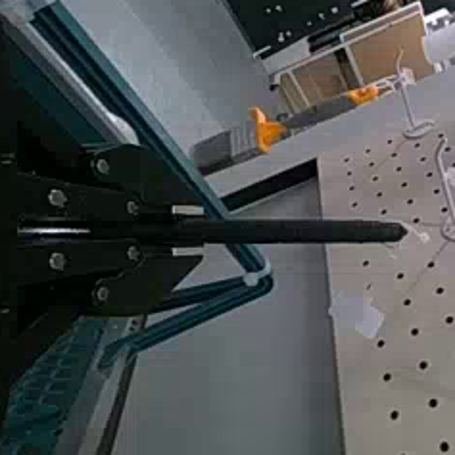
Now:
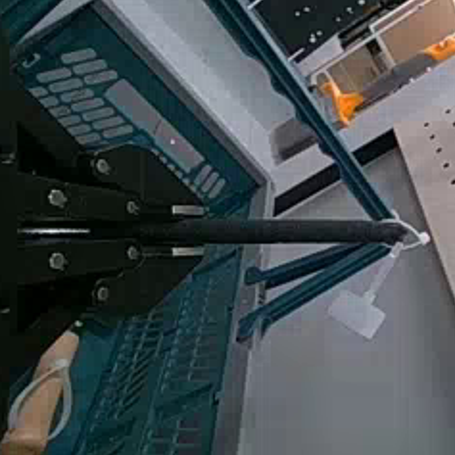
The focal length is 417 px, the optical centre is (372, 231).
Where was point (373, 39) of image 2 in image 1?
[342, 48]
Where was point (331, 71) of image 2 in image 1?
[296, 73]
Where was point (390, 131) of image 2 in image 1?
[313, 160]
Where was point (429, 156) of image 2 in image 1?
[342, 192]
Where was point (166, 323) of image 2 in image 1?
hidden
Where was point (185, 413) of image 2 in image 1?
[27, 439]
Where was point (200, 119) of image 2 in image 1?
[103, 135]
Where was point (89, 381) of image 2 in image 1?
out of view
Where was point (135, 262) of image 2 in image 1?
on the gripper
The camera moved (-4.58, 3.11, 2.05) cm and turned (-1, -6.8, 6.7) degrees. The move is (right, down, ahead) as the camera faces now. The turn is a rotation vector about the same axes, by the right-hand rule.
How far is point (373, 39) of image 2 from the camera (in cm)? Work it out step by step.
Match in image 1: (342, 48)
Lens distortion: small
Corrected for the turn = (342, 48) rotated by (1, 6.8, -6.7) degrees = (370, 42)
Disparity in x = 370 - 373 = -3 px, too small to triangulate
Depth: about 504.9 cm
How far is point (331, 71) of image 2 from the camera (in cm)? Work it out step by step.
Match in image 1: (296, 73)
Lens distortion: small
Corrected for the turn = (296, 73) rotated by (1, 6.8, -6.7) degrees = (328, 74)
Disparity in x = 328 - 331 = -3 px, too small to triangulate
Depth: about 507.6 cm
